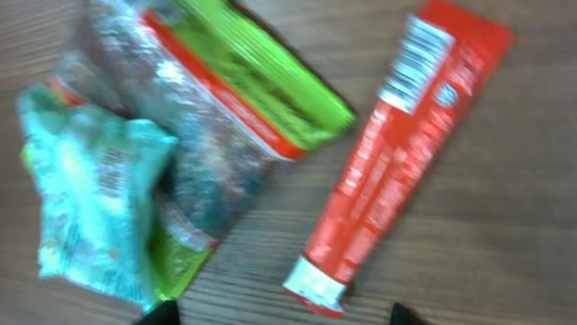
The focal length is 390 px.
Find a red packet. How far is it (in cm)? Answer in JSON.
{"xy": [457, 43], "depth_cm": 14.7}
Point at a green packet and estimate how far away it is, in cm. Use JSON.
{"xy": [173, 58], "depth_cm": 16.9}
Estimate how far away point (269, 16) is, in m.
0.175
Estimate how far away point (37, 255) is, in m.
0.304
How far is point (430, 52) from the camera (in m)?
0.150
